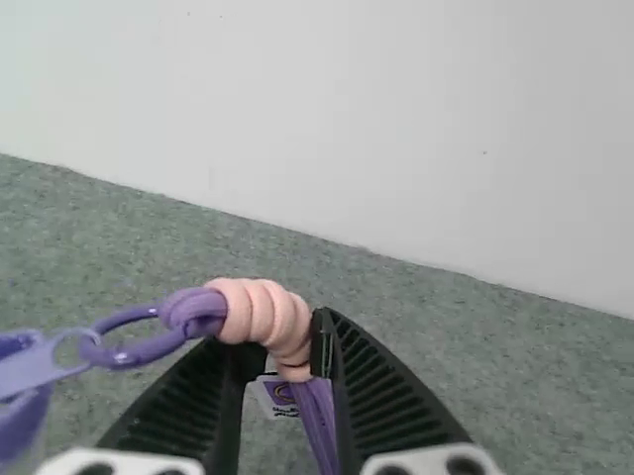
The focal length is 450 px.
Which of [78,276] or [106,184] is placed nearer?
[78,276]

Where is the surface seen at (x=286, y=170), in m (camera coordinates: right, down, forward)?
(-0.037, -0.063, 0.414)

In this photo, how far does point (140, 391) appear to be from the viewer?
29.1 centimetres

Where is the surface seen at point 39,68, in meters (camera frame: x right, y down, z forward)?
(-0.243, -0.144, 0.378)

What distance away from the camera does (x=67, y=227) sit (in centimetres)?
38.6

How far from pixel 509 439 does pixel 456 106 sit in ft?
0.838

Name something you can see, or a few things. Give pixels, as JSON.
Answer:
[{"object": "purple ring", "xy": [129, 331]}]

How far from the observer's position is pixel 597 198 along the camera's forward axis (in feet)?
1.308

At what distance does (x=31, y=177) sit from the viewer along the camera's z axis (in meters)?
0.425

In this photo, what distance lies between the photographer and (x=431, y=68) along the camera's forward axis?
1.151 feet

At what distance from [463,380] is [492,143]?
19.6 cm

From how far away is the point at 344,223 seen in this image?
17.44 inches

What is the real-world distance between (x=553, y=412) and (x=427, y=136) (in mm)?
238

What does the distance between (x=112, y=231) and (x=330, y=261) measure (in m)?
0.194

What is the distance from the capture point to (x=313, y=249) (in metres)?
0.423

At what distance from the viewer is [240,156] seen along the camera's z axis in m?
0.410

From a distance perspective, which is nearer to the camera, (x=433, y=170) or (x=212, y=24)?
(x=212, y=24)

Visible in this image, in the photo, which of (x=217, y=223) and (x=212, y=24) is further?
(x=217, y=223)
